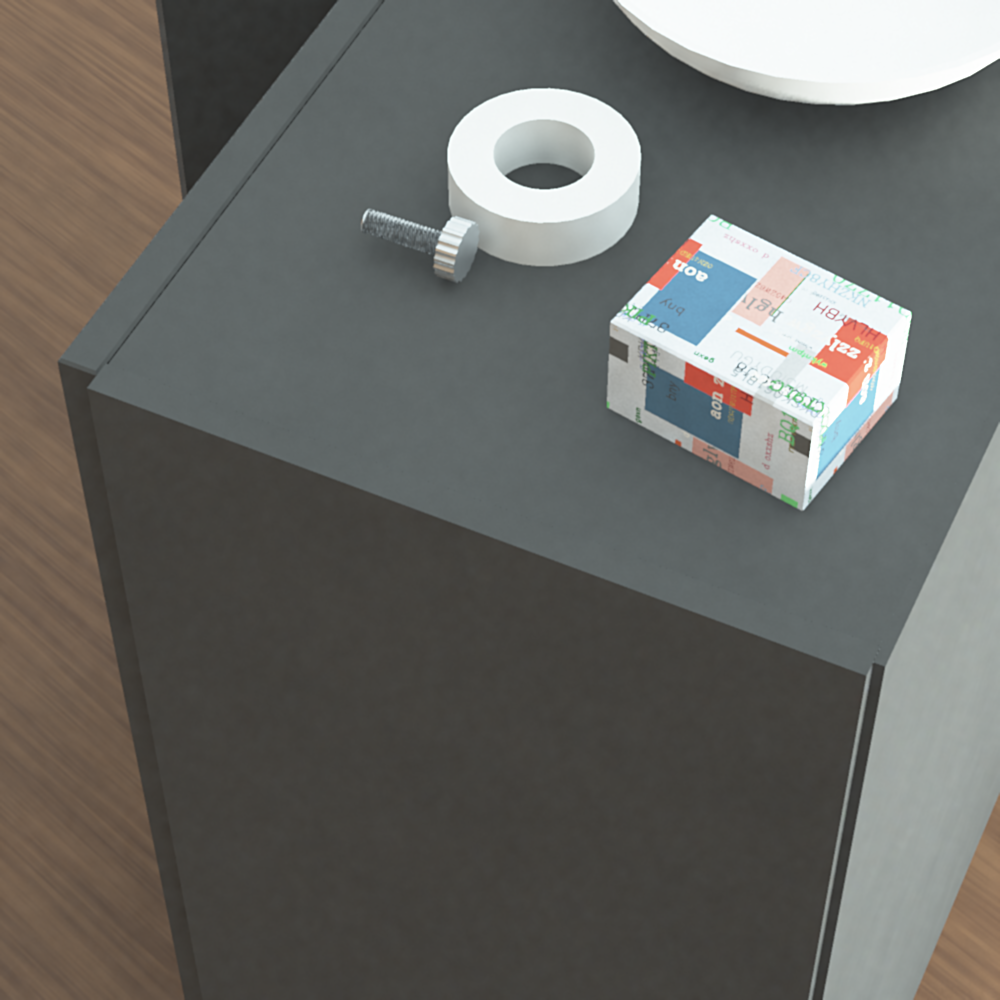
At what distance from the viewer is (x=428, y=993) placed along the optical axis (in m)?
0.98

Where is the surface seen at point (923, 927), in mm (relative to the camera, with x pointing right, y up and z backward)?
(187, -189, -1165)

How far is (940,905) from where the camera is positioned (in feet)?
3.99

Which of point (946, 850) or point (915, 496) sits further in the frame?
point (946, 850)

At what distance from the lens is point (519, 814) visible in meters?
0.86

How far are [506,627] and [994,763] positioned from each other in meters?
0.51

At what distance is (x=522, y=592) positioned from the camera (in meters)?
0.76

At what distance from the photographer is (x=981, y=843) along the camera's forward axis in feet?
4.31

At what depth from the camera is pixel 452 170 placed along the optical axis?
2.682 ft

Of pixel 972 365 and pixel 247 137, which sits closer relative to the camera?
pixel 972 365

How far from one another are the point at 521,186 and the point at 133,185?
0.83m

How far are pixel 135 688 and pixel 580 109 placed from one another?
0.26 m

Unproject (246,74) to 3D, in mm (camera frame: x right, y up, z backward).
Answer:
(-107, 180, -1118)

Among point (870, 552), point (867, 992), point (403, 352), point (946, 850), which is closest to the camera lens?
point (870, 552)

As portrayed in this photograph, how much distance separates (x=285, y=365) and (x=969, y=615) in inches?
10.02

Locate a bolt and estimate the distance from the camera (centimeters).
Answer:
[441, 244], 80.1 centimeters

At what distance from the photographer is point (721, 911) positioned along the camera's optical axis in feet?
2.77

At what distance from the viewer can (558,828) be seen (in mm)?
851
